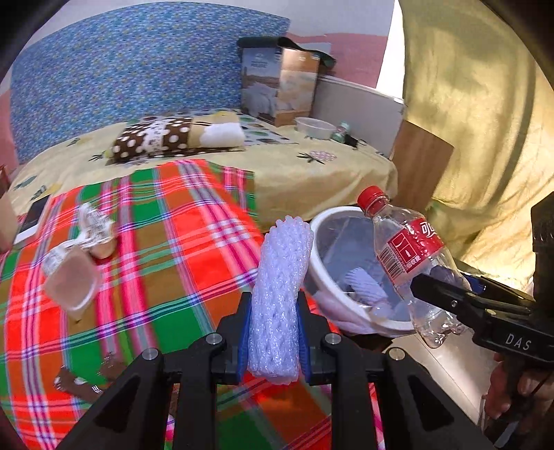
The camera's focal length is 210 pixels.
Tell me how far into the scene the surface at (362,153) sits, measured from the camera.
approx. 0.934 metres
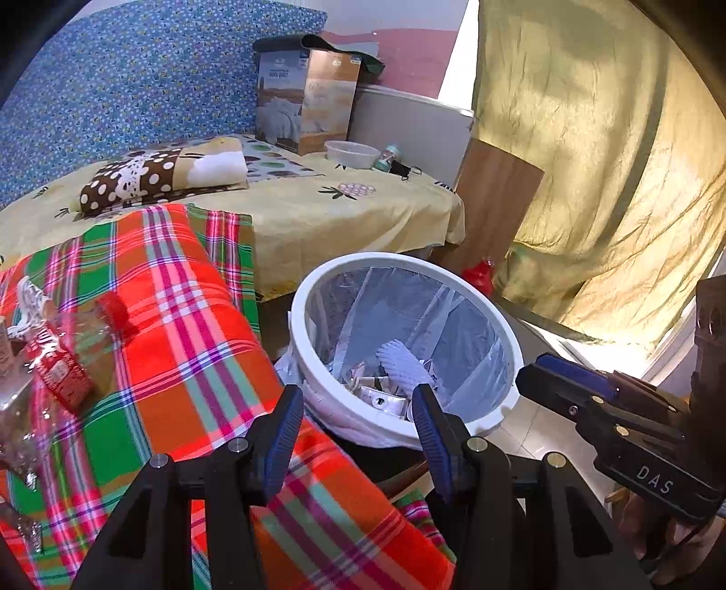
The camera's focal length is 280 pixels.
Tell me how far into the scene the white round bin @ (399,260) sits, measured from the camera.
approx. 0.348 metres
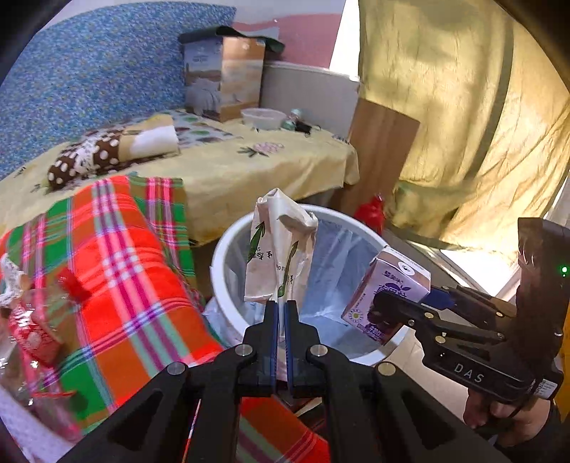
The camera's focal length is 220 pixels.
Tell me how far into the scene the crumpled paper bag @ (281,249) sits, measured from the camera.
approx. 0.122 metres
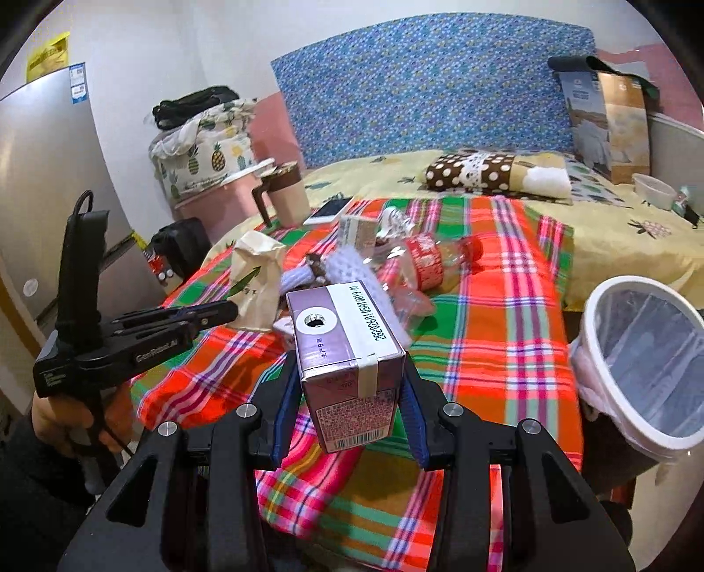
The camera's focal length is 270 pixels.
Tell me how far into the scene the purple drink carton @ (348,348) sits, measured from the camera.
approx. 0.091 metres
